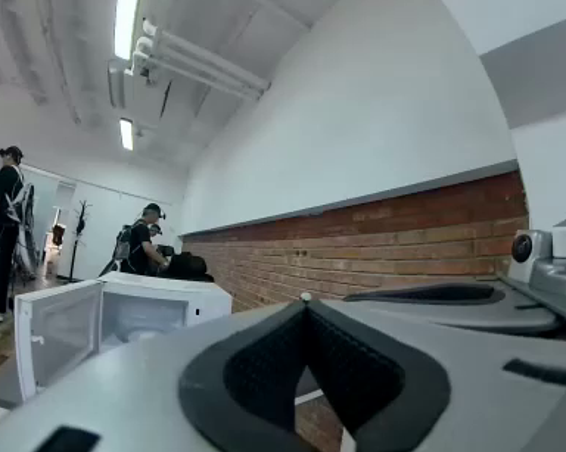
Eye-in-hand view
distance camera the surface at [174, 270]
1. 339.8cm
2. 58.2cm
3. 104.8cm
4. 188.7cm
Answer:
4
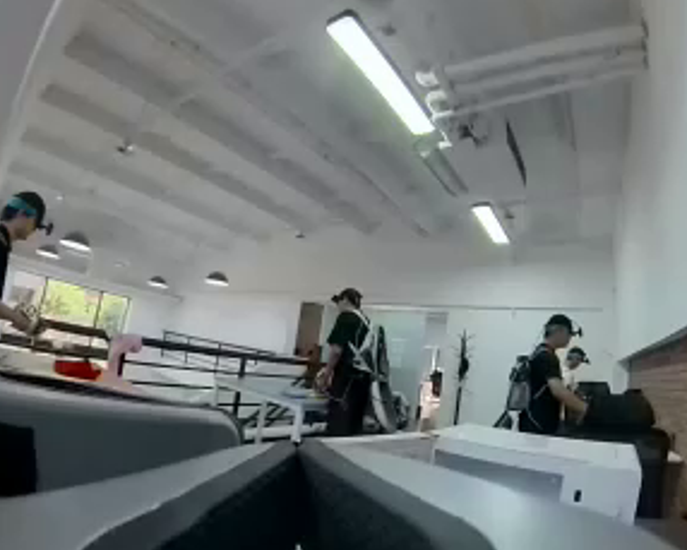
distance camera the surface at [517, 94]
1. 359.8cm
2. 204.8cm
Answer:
2
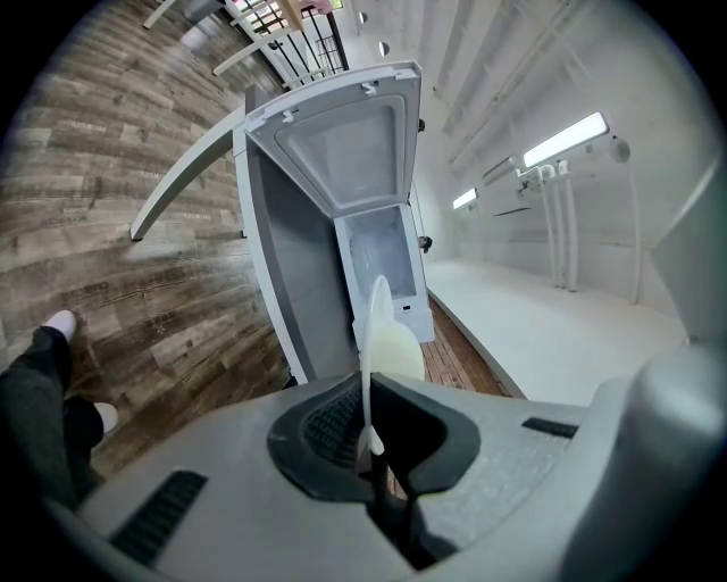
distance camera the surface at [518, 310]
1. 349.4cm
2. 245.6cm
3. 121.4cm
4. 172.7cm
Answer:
3
